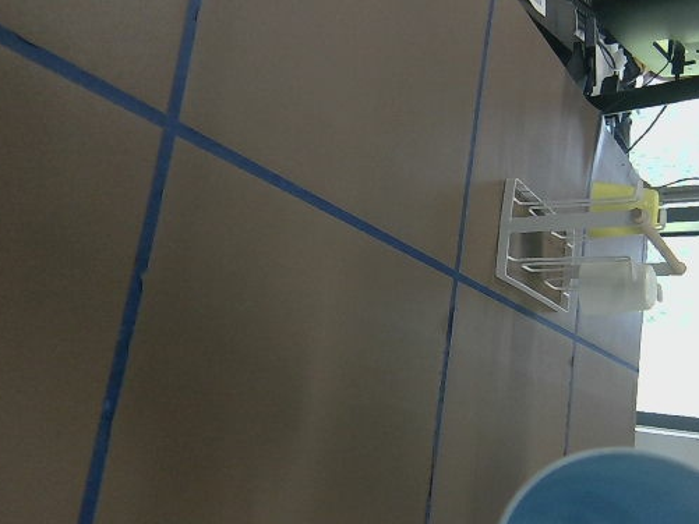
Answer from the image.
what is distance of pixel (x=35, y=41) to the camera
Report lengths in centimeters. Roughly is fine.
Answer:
Roughly 37 centimeters
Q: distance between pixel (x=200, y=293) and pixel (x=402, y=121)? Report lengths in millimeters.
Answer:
Roughly 291 millimeters
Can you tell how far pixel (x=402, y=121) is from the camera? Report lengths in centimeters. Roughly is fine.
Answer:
Roughly 63 centimeters
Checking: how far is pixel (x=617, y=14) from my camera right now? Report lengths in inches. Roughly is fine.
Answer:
Roughly 41 inches
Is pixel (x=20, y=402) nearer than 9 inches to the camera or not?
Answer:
No
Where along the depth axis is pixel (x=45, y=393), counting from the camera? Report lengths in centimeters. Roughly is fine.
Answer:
Roughly 36 centimeters
